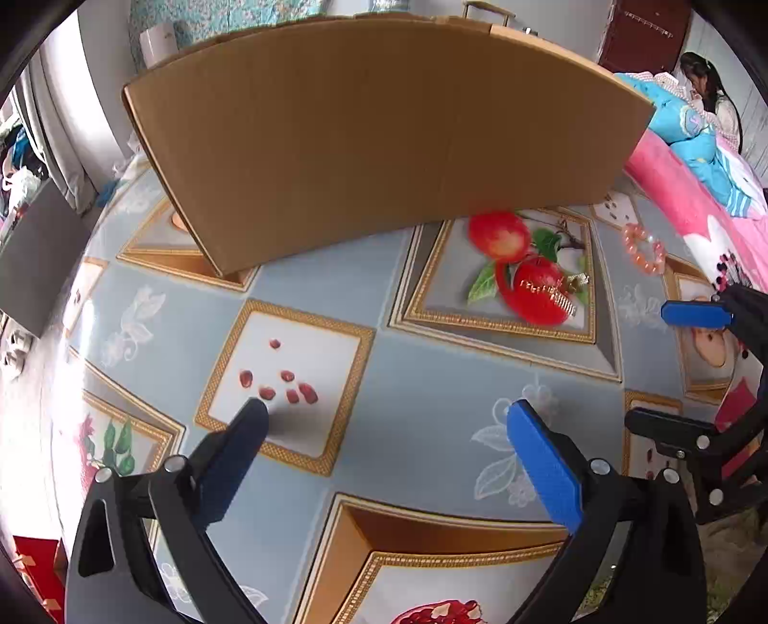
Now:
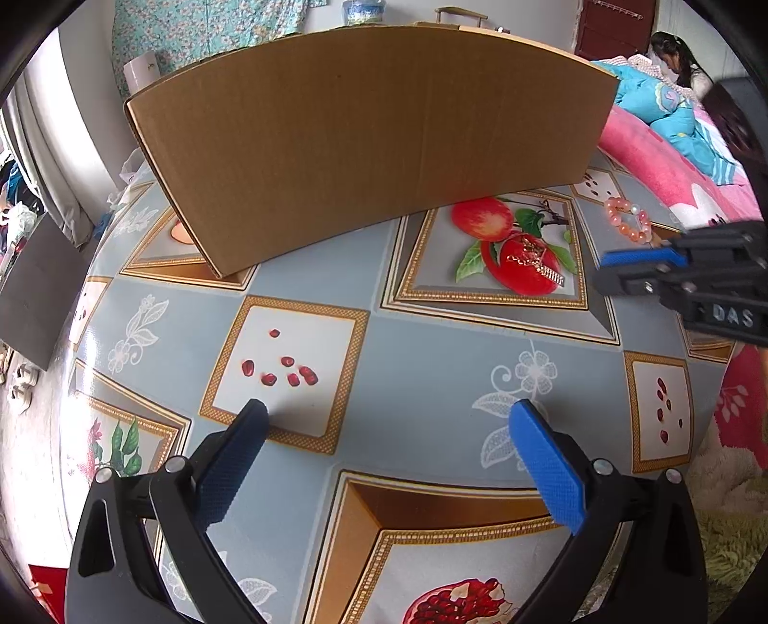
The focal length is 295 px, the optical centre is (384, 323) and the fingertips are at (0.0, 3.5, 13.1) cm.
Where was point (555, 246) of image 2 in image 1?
[569, 273]
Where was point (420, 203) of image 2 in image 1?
[436, 214]
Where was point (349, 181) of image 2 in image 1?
[366, 187]
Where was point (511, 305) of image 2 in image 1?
[520, 334]
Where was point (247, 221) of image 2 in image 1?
[253, 222]
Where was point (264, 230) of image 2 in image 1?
[270, 230]
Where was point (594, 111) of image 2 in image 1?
[626, 137]
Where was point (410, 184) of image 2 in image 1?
[429, 195]
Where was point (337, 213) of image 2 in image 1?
[349, 217]
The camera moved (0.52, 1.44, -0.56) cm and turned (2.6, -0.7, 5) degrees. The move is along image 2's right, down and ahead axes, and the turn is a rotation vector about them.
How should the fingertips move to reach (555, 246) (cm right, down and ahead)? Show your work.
In image 1: (569, 273)
Lens distortion: large, but it has little effect on this depth
With the camera's turn undone = (569, 273) rotated by (-2.6, 0.7, -5) degrees = (568, 270)
Shift in y = 270 - 246 = 24 px
Pixels from centre = 270 - 323 = -53 px
Depth = (focal length · move down - pixels from centre · move ahead) / shift = (295 · 1.44 - (-53) · (-0.56)) / 24 = (424.8 - 29.68) / 24 = 395.12 / 24 = 16.5 cm
Right of the camera ≈ 11.1 cm
Down from the camera ≈ -5.0 cm
Offset = (right, down, depth) - fingertips = (11.1, -5.0, 16.5) - (0.0, 3.5, 13.1) = (11.1, -8.5, 3.4) cm
Between the fingers? no
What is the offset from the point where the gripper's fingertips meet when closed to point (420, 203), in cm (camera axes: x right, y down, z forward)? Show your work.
In image 1: (436, 214)
Lens distortion: small
With the camera's turn undone = (436, 214) rotated by (-2.6, 0.7, -5) degrees = (430, 225)
Shift in y = 225 - 203 = 22 px
Pixels from centre = 225 - 323 = -98 px
Depth = (focal length · move down - pixels from centre · move ahead) / shift = (295 · 1.44 - (-98) · (-0.56)) / 22 = (424.8 - 54.88) / 22 = 369.92 / 22 = 16.8 cm
Right of the camera ≈ 2.2 cm
Down from the camera ≈ -7.3 cm
Offset = (right, down, depth) - fingertips = (2.2, -7.3, 16.8) - (0.0, 3.5, 13.1) = (2.2, -10.8, 3.7) cm
Between the fingers? no
